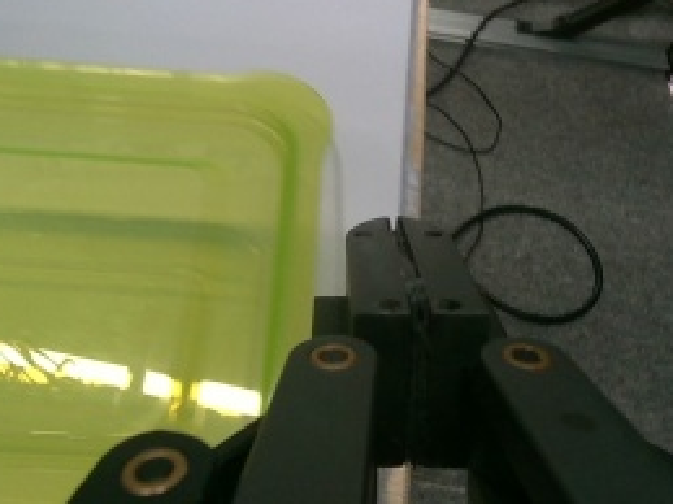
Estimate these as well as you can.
Q: Tell me how far into the scene the green container seen at (40,261) sits, measured from the camera.
[A] 17 cm [B] 25 cm
A: A
Q: Say the depth of point (367,141).
[A] 20 cm [B] 11 cm [C] 35 cm [D] 7 cm
A: A
Q: Which sits further from the lens, point (378,274) or point (474,224)?
[A] point (474,224) [B] point (378,274)
A: A
Q: Let me know the depth of point (32,250).
[A] 9 cm [B] 5 cm [C] 17 cm [D] 3 cm
A: C
Q: What depth would a depth sensor at the camera report for point (3,479)?
[A] 13 cm [B] 6 cm [C] 57 cm [D] 27 cm
A: A
Q: Distance, the green container seen at (40,261) to point (630,35)?
[A] 201 cm [B] 66 cm [C] 38 cm [D] 115 cm
A: D
Q: How far from the camera would you say point (630,35) is?
[A] 103 cm [B] 285 cm [C] 171 cm
A: A
Q: Depth estimate for point (570,110), please.
[A] 92 cm [B] 150 cm [C] 57 cm [D] 35 cm
A: A
